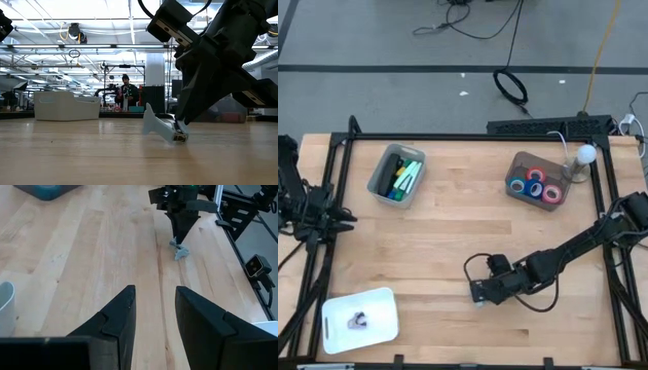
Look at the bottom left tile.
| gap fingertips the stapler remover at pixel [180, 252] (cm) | 39 |
